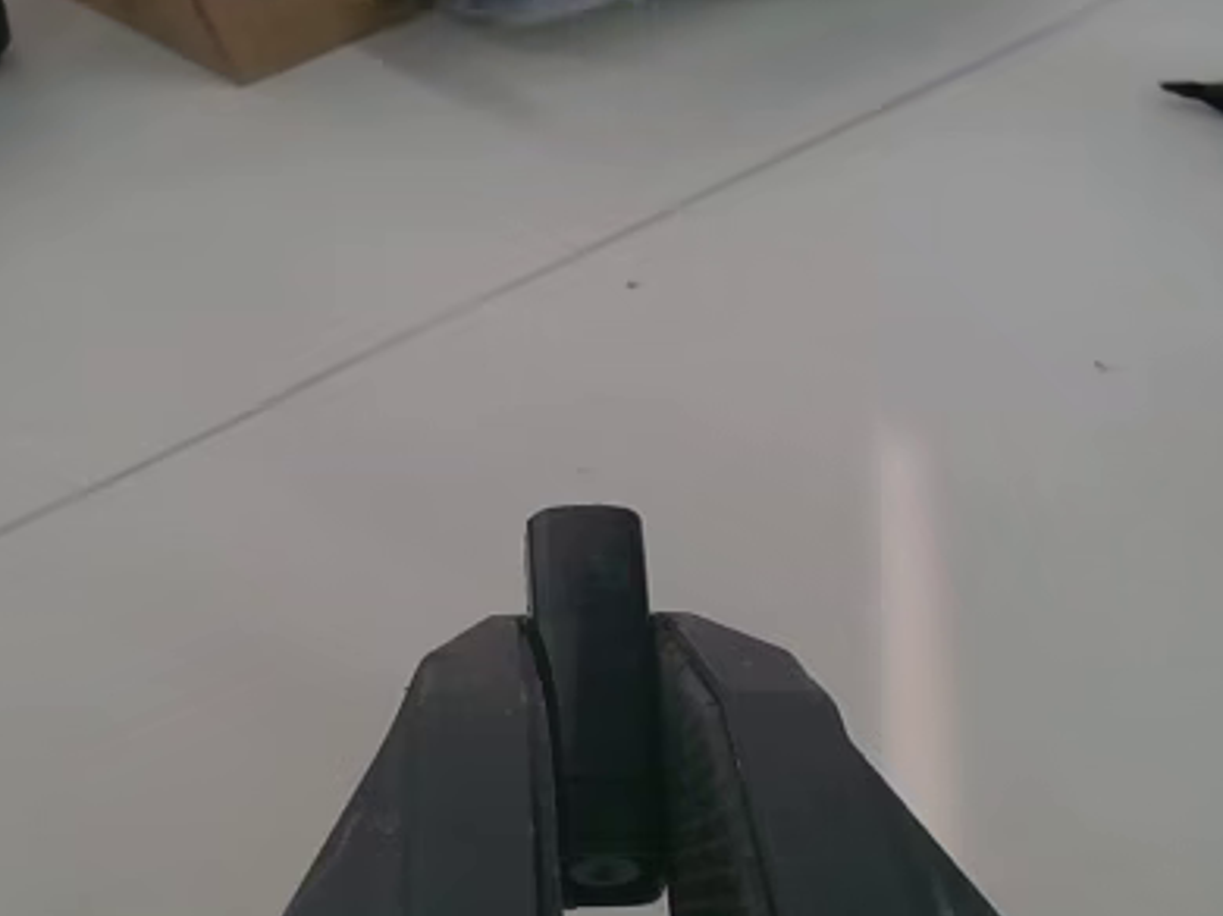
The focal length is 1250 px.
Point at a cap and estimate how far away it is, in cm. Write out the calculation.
Pixel: (597, 666)
Edge pixels: (576, 505), (626, 903)
Span in pixels = √((626 - 576)² + (903 - 505)²) = 401 px
Real span ≈ 3.1 cm
Distance = focal length · real span / span in pixels = 1250 · 3.1 / 401 = 9.7 cm
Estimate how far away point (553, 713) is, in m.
0.090
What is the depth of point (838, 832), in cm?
6.9
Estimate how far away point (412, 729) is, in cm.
7.8
